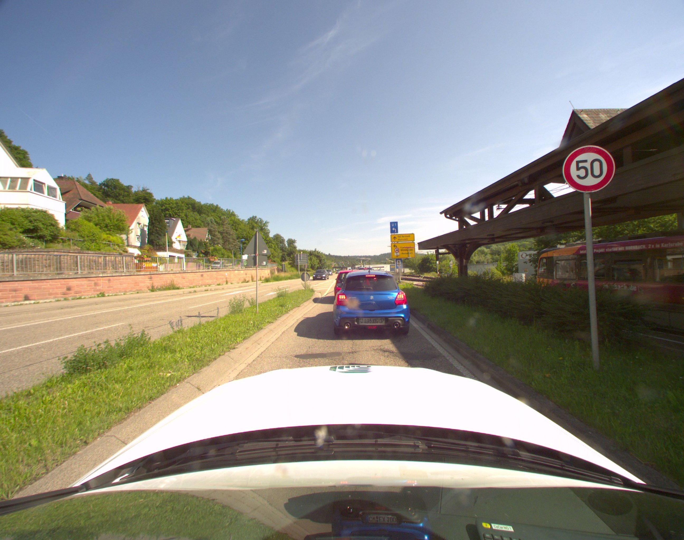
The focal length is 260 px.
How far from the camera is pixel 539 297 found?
5647 millimetres

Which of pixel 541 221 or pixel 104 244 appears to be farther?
pixel 104 244

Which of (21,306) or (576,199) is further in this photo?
(21,306)

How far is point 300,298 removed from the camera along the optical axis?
37.6 feet

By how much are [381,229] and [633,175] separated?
15767 mm

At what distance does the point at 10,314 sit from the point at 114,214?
75.9 ft

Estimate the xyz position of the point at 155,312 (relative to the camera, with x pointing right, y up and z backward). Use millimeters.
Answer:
(-7322, -1643, -9800)

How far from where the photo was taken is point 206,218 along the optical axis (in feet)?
237

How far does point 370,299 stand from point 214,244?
78009mm

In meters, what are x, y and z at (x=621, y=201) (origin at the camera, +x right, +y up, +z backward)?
(5.29, 1.28, -4.92)

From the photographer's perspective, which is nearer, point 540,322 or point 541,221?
point 540,322

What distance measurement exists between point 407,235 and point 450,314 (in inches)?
519

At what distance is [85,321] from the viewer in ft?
26.1

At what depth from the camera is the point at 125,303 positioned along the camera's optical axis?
12.3 metres

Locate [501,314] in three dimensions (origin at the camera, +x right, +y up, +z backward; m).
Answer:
(3.97, -1.16, -6.58)

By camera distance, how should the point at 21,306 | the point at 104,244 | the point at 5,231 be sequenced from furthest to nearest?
the point at 104,244, the point at 5,231, the point at 21,306

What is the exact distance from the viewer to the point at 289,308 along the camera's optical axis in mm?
8875

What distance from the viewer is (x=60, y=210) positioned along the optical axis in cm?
2519

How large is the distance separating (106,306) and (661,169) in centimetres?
1717

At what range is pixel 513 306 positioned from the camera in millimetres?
6049

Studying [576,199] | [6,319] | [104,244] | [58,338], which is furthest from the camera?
[104,244]

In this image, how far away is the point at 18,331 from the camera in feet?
21.9

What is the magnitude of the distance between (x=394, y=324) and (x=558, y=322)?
3.12 metres
